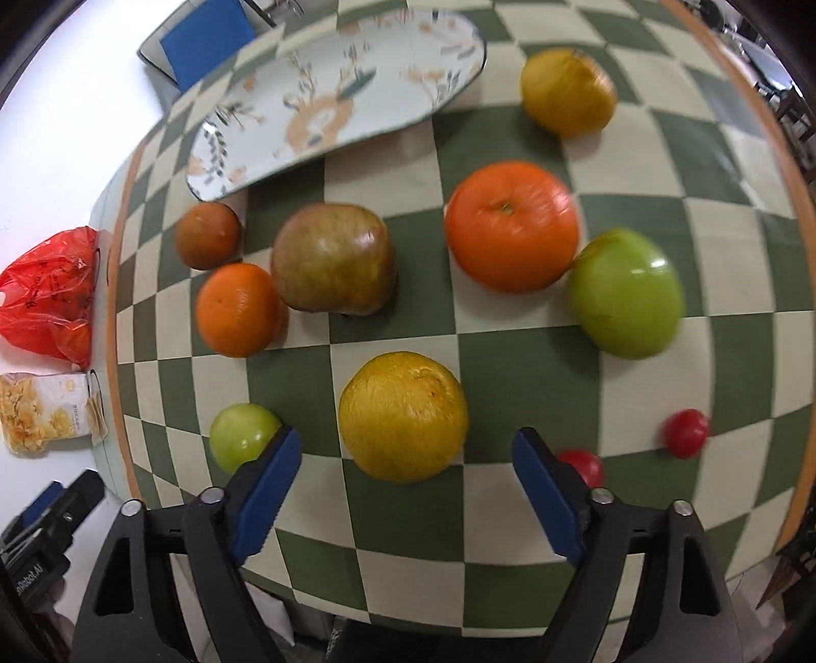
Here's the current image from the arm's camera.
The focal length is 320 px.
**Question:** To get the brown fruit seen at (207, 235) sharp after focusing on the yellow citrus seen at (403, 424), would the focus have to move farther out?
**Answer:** Yes.

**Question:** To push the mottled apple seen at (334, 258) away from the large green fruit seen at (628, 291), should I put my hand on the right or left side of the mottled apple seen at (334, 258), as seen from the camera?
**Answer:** Right.

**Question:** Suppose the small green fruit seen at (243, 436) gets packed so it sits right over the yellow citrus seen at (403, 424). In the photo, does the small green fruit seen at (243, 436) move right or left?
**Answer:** Right.

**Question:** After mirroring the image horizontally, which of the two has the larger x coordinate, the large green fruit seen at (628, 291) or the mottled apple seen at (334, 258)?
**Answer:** The mottled apple.

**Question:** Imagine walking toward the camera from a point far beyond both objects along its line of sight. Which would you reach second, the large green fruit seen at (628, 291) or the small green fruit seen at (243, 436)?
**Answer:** The large green fruit.

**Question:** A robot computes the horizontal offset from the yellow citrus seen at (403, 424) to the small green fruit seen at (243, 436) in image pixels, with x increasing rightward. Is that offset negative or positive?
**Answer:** Negative.

